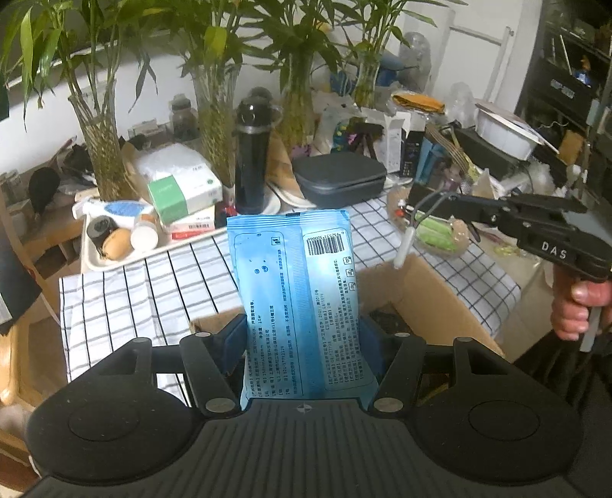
What's the distance to the point at x=376, y=104 from the camera position?
(A) 127.7 centimeters
(B) 86.0 centimeters
Answer: (B)
If I drew a straight line from the point at x=289, y=231 to the point at x=154, y=51, how long would it be?
(A) 107.4 centimeters
(B) 67.7 centimeters
(C) 42.7 centimeters
(D) 170.3 centimeters
Answer: (A)
Check whether the distance from the camera to the point at x=289, y=231 exceeds 9 centimeters.
(A) Yes
(B) No
Answer: (A)
Find which of the point at x=407, y=84 and the point at x=279, y=321 lies farther from the camera.
(A) the point at x=279, y=321
(B) the point at x=407, y=84
Answer: (B)
Is the point at x=514, y=287 nearer than 40 centimeters to the camera or not?
(A) Yes
(B) No
Answer: (B)
What is the depth value of the point at x=154, y=51?
(A) 46.2 centimeters
(B) 29.3 centimeters
(C) 72.8 centimeters
(D) 18.6 centimeters
Answer: (C)
Checking: how far is the point at x=137, y=104 from my camera right now?
(A) 81.8 centimeters
(B) 218.2 centimeters
(C) 133.6 centimeters
Answer: (A)
